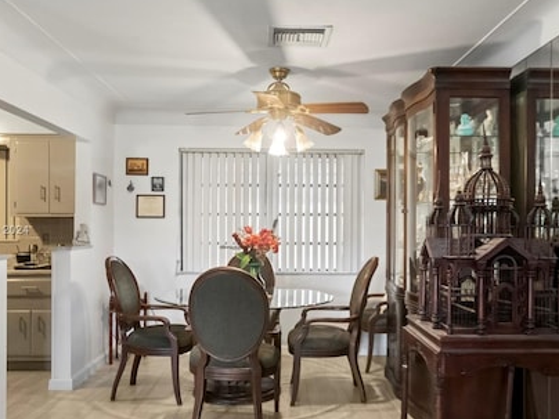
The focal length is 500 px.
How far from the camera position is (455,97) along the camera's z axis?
3.04m

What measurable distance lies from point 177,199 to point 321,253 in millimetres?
1613

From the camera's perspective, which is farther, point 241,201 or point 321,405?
point 241,201

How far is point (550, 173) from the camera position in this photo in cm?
264

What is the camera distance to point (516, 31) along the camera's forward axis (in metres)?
2.95

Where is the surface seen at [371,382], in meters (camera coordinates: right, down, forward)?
(0.77, 1.45, 4.14)

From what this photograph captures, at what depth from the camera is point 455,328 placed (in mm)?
2364

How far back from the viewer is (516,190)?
2.96 meters

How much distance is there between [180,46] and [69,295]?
213 centimetres

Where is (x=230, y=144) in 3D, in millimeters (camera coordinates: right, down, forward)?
(-510, -675, 5307)

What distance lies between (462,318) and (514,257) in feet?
1.32

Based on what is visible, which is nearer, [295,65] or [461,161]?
[461,161]

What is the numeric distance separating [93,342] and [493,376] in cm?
334

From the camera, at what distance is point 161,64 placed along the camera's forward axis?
12.1ft

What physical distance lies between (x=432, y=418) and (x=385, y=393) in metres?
0.81

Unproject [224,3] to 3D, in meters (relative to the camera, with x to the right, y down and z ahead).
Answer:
(-0.28, -1.07, 2.67)

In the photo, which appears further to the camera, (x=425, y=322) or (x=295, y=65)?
(x=295, y=65)

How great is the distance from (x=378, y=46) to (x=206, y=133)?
2493 mm

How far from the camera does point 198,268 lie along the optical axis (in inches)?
210

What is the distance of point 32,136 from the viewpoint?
4779 mm

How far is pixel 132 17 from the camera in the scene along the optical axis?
287 cm

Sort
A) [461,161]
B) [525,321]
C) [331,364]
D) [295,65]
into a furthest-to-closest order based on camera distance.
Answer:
[331,364] > [295,65] > [461,161] > [525,321]

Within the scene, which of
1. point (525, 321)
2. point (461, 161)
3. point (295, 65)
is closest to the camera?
point (525, 321)
